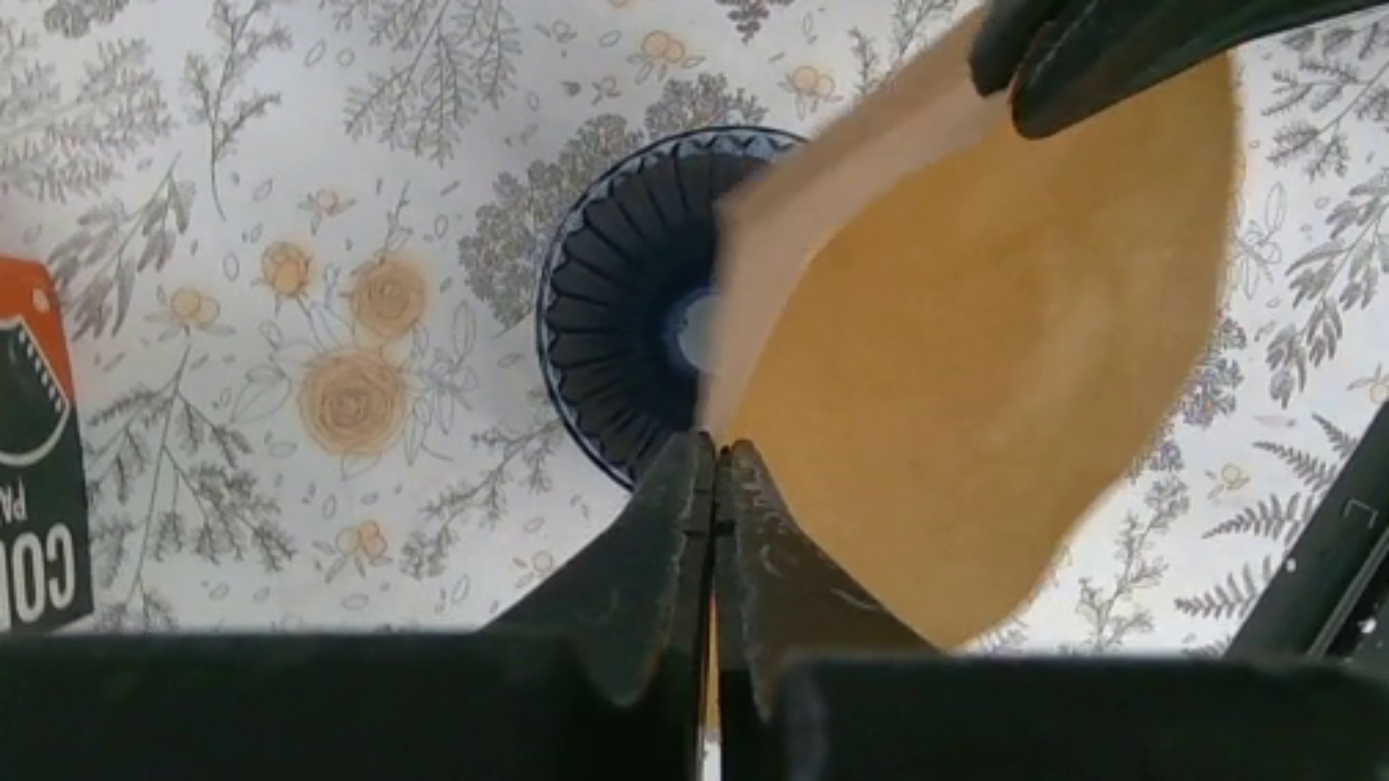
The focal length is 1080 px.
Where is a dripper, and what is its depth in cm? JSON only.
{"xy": [625, 301], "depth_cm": 29.1}
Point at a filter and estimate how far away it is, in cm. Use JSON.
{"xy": [997, 345], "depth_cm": 15.8}
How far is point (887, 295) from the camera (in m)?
0.156
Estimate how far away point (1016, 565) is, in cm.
16.0
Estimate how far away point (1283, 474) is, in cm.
43.1
